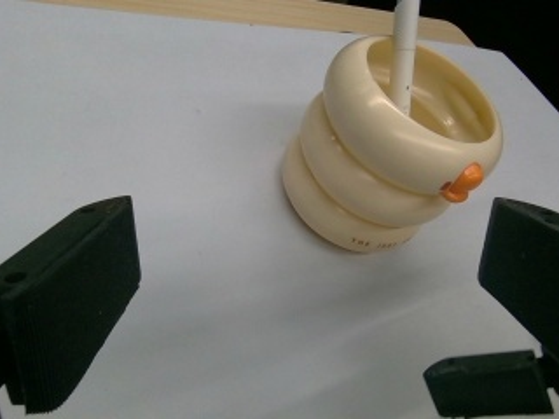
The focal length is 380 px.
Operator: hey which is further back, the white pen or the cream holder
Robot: The white pen is deeper.
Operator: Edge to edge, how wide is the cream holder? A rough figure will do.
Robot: Somewhere near 4 in.
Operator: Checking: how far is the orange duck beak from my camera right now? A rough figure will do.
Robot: Estimated at 7 in.
